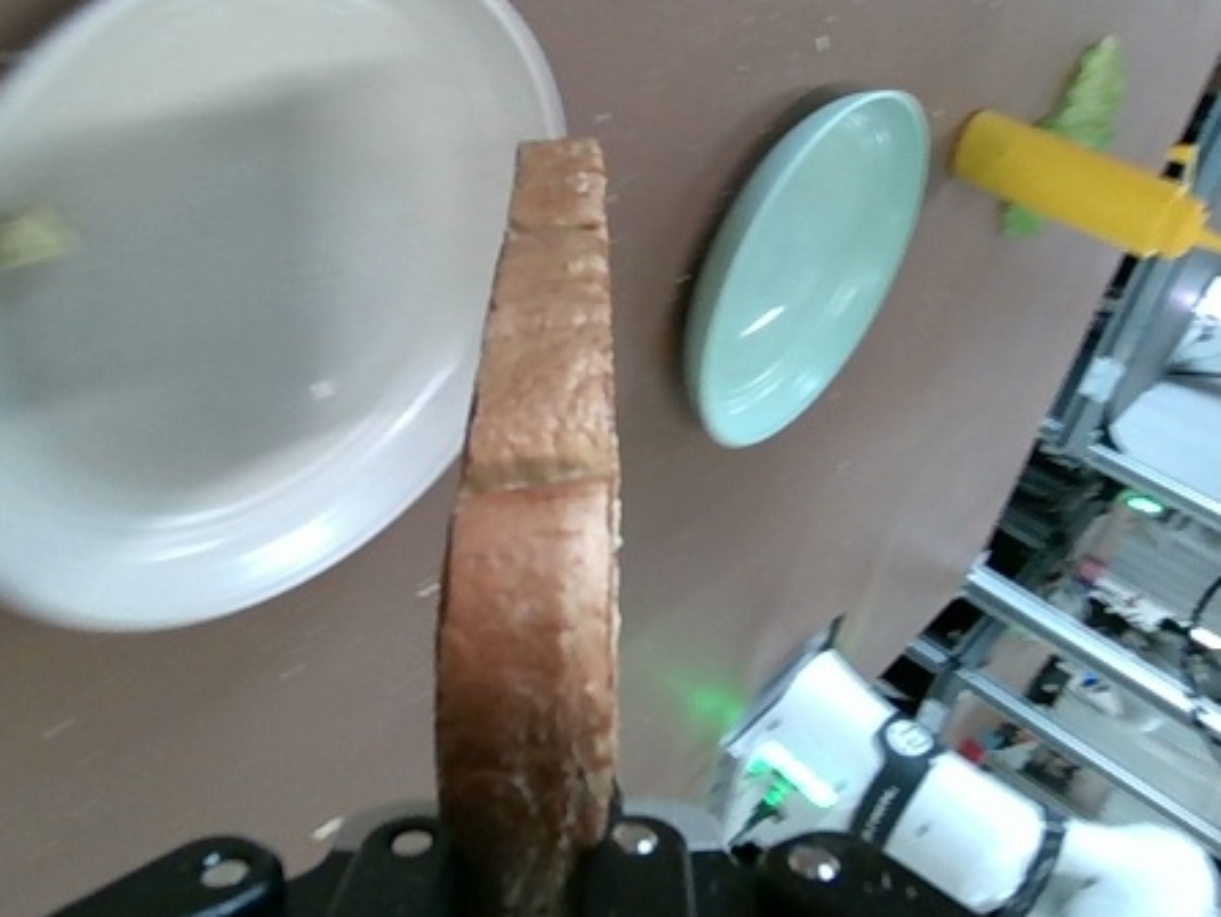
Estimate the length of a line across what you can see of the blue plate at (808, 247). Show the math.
True size ≈ 19.9 cm
Edge pixels: (714, 437), (887, 91)
Size in the image = √((887 − 714)² + (437 − 91)²) = 387 px
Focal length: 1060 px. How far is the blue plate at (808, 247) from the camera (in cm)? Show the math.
Distance from the camera = focal length × true size / size in the image = 1060 × 19.9 / 387 = 54.5 cm
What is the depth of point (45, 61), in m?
0.22
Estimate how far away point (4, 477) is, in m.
0.26
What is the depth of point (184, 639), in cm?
35.4
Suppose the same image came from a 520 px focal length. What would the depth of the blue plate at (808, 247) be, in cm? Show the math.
Distance from the camera = focal length × true size / size in the image = 520 × 19.9 / 387 = 26.7 cm
